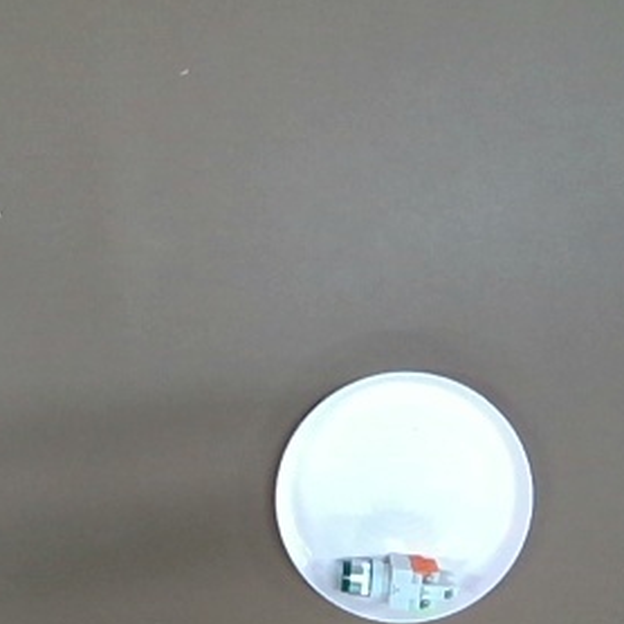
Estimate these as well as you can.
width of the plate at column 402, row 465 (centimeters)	18.5
